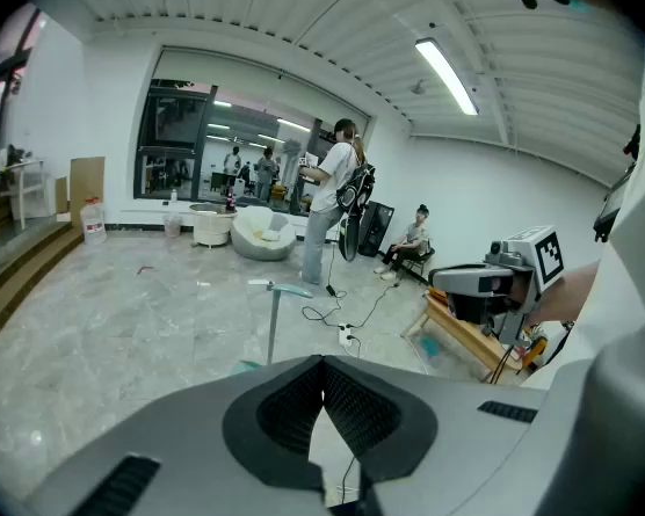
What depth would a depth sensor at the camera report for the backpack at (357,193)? 1.40 m
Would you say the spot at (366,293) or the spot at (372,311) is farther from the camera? the spot at (366,293)
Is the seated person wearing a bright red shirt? No, the seated person's shirt is a pale colour.
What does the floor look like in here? It's a shiny, pale grey floor with a marble-like look.
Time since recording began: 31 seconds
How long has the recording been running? It has been running for 31 seconds.
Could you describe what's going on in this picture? A wide-angle view from a gripper shows a bright room with white walls, where one person stands wearing a backpack and another sits on a chair near the wall. A rounded grey seat and a white tub-like item sit below a large window, through which more people can be seen. On the right, a hand holds a device with a black-and-white square marker on it.
